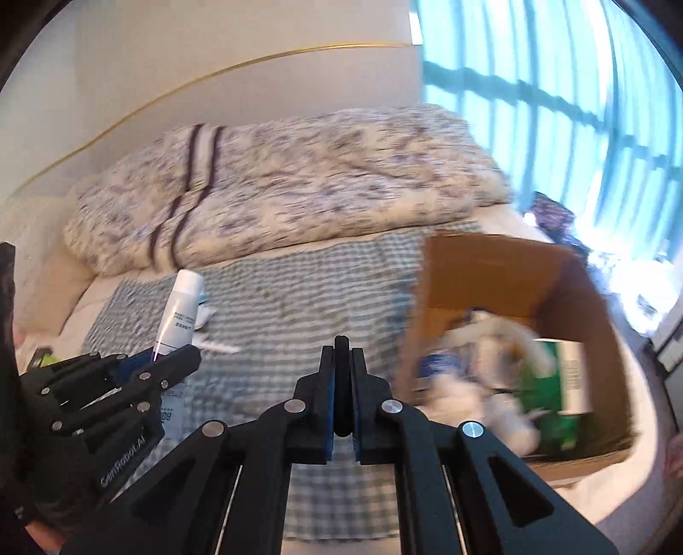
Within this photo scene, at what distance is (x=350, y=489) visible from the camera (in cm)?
23.5

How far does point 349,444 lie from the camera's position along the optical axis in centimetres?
27.8

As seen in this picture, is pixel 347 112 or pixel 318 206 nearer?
pixel 318 206

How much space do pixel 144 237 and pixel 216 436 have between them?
83.5cm

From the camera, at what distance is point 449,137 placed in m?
0.668

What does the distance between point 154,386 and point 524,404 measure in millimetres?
321

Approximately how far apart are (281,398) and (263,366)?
70mm

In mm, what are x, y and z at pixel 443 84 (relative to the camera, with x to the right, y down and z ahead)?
(535, -1066, 1010)

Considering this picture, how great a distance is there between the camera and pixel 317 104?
102.0cm

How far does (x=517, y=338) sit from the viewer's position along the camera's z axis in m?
0.258

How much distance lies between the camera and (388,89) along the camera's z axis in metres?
0.991

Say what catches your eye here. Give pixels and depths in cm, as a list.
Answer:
- tube (177, 316): 13.6 cm
- green-and-white carton (555, 379): 19.5 cm

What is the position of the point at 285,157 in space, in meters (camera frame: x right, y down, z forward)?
(-0.187, -0.432, 0.790)

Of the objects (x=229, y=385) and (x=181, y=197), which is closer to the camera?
(x=229, y=385)

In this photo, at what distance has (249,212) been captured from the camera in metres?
0.644

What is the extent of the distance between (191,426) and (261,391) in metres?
0.130

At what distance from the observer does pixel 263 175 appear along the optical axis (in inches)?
31.32

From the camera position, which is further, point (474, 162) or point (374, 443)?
point (474, 162)
